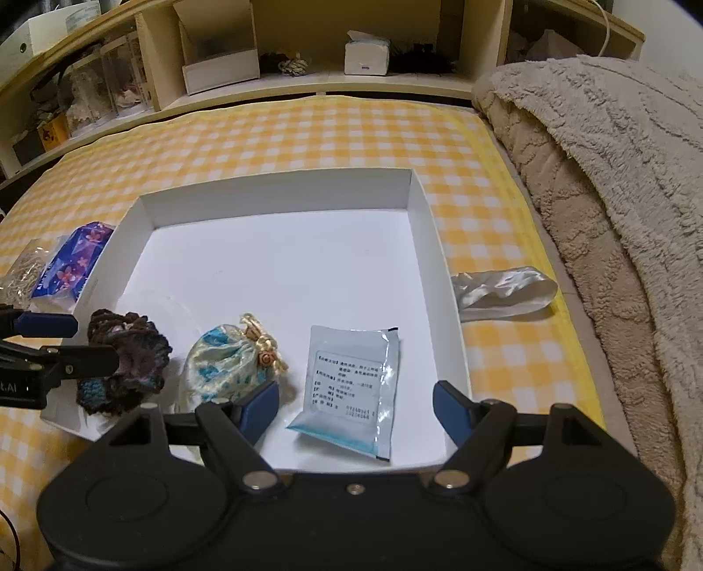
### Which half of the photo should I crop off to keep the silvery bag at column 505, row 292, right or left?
left

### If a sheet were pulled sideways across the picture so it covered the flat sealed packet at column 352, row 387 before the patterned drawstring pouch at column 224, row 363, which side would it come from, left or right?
right

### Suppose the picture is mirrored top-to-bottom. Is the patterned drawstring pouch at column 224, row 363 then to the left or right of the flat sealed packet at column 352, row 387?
left

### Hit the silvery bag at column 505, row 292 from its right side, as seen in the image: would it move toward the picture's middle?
yes

